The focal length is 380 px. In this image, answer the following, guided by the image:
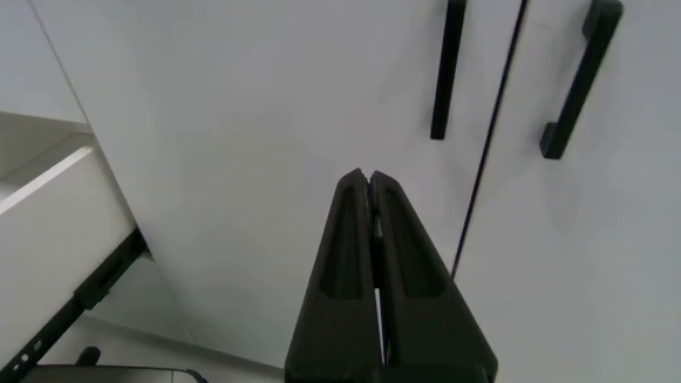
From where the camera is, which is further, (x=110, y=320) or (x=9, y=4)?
(x=110, y=320)

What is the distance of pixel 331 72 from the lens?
0.296 metres

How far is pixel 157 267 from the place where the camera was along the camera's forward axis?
1.806 feet

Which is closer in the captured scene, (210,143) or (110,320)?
(210,143)

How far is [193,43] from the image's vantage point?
30.7cm

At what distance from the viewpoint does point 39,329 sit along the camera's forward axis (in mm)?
400

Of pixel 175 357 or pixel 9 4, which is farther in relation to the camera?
pixel 175 357

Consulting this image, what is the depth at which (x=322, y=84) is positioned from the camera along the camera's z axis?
0.996 feet

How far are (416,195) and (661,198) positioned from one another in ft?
0.637

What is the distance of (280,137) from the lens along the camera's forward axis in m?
0.346

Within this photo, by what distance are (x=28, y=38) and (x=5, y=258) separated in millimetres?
208

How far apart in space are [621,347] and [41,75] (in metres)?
0.676

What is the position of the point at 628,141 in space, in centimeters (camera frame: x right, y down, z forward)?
(21.4, -3.8, 27.9)

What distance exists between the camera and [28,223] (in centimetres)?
37.5

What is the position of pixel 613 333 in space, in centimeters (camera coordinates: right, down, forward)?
(29.7, 15.4, 40.7)

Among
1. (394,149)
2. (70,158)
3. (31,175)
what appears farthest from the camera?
(31,175)

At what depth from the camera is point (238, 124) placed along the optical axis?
348 millimetres

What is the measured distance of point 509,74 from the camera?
0.271 meters

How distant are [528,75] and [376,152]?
13.0 centimetres

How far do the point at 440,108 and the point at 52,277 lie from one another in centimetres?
43.3

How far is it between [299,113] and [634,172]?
272 millimetres

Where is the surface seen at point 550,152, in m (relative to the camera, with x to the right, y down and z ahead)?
(0.154, -0.028, 0.277)

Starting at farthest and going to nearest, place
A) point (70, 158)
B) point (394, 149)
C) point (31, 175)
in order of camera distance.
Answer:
1. point (31, 175)
2. point (70, 158)
3. point (394, 149)
